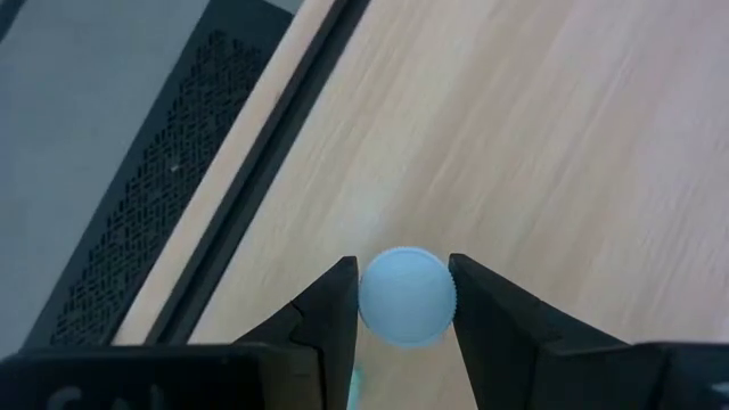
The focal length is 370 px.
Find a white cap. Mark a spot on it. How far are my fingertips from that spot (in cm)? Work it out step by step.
Where the fingertips would meet: at (402, 273), depth ≈ 11.0 cm
White cap: at (407, 297), depth ≈ 9.8 cm
Ahead = object depth − fingertip depth = 9.8 − 11.0 = -1.2 cm
Right of the fingertips ≈ 0.0 cm
Down from the fingertips ≈ 0.5 cm
Distance = √(ahead² + right² + down²) = √((-1.2)² + 0.0² + 0.5²) = 1.3 cm
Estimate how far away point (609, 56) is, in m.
0.162
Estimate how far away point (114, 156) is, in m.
1.096
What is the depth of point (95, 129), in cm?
110.9
